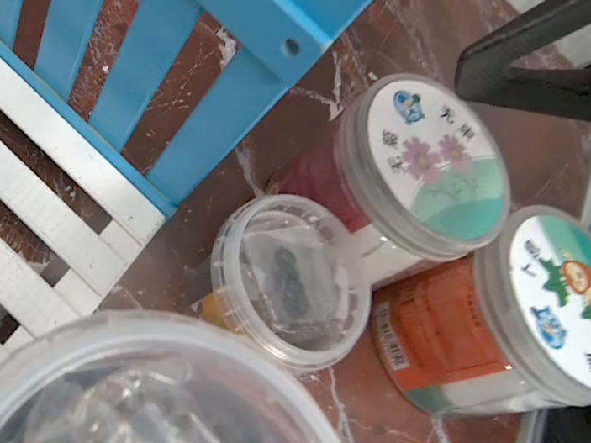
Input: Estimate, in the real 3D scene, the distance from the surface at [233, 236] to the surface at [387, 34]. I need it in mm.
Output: around 276 mm
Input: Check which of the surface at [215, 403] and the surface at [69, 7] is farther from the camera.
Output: the surface at [69, 7]
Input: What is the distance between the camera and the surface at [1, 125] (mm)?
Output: around 251 mm
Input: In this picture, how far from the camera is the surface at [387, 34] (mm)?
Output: around 453 mm
